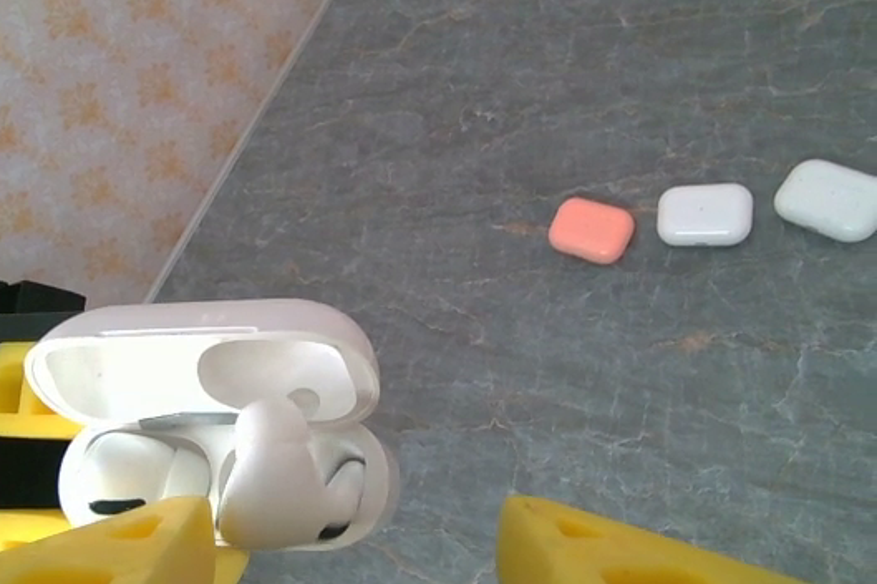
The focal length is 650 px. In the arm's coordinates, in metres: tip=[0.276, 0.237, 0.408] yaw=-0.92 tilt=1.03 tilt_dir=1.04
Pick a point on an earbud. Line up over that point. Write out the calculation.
Earbud: at (289, 496)
Going straight down, the gripper lands at: (696, 582)
Gap right in the image: about -0.011 m
Gap up in the image: about 0.005 m
Image right, in the arm's axes = (cos(yaw), sin(yaw)) = (cos(-0.92), sin(-0.92)) = (0.606, -0.796)
Image up, in the arm's axes = (-sin(yaw), cos(yaw)) = (0.796, 0.606)
Move = gap right * image right + gap up * image up = -0.011 * (0.606, -0.796) + 0.005 * (0.796, 0.606) = (-0.003, 0.012) m
Target = tip + move = (0.276, 0.237) + (-0.003, 0.012) = (0.273, 0.249) m
Length of the move = sqrt((-0.003)^2 + 0.012^2) = 0.012 m
Already lined up (within 0.02 m)? 0.012 < 0.02, so yes
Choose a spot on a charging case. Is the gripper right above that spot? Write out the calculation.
Charging case: at (164, 372)
Going straight down, the gripper lands at: (696, 582)
Gap right in the image: about -0.026 m
Gap up in the image: about 0.024 m
Image right, in the arm's axes = (cos(yaw), sin(yaw)) = (cos(-0.92), sin(-0.92)) = (0.606, -0.796)
Image up, in the arm's axes = (-sin(yaw), cos(yaw)) = (0.796, 0.606)
Move = gap right * image right + gap up * image up = -0.026 * (0.606, -0.796) + 0.024 * (0.796, 0.606) = (0.003, 0.035) m
Target = tip + move = (0.276, 0.237) + (0.003, 0.035) = (0.279, 0.272) m
Length of the move = sqrt(0.003^2 + 0.035^2) = 0.035 m
Lined up (within 0.02 m)? 0.035 >= 0.02, so no
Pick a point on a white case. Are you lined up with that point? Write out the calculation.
White case: at (828, 198)
Going straight down, the gripper lands at: (696, 582)
Gap right in the image: about 0.127 m
Gap up in the image: about 0.221 m
Image right, in the arm's axes = (cos(yaw), sin(yaw)) = (cos(-0.92), sin(-0.92)) = (0.606, -0.796)
Image up, in the arm's axes = (-sin(yaw), cos(yaw)) = (0.796, 0.606)
Move = gap right * image right + gap up * image up = 0.127 * (0.606, -0.796) + 0.221 * (0.796, 0.606) = (0.253, 0.033) m
Target = tip + move = (0.276, 0.237) + (0.253, 0.033) = (0.529, 0.270) m
Length of the move = sqrt(0.253^2 + 0.033^2) = 0.255 m
Lined up (within 0.02 m)? 0.255 >= 0.02, so no
